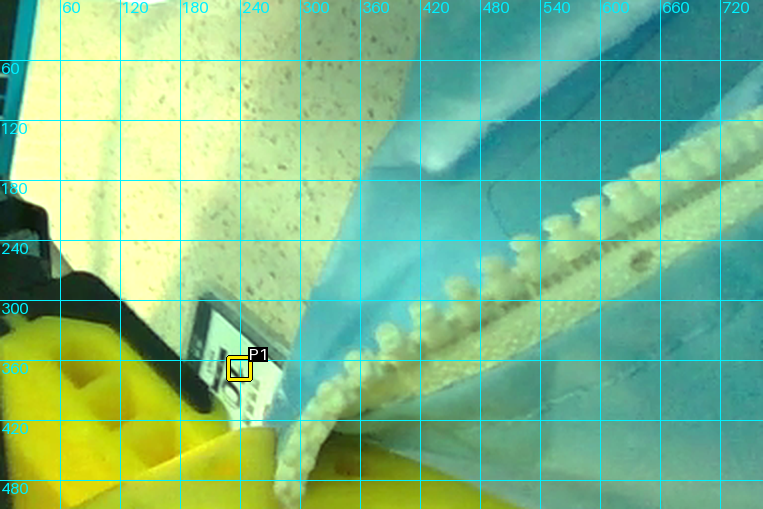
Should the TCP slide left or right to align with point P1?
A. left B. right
A
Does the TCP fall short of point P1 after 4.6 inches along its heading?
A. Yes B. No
A
